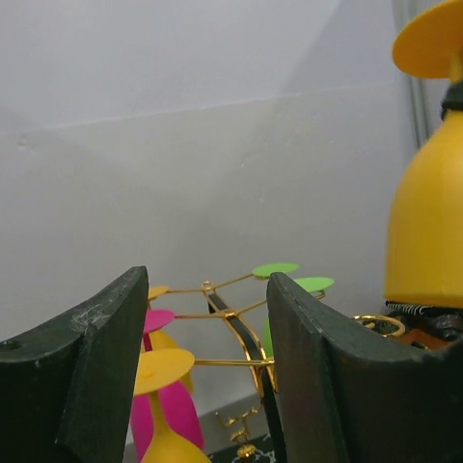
From the wrist camera, does the rack near (227, 314) show up left or right of the gripper?
=> right
If the gripper moves 20 centimetres in the direction it points, is it still short of the rack near (227, 314), or not? True or false?
=> false
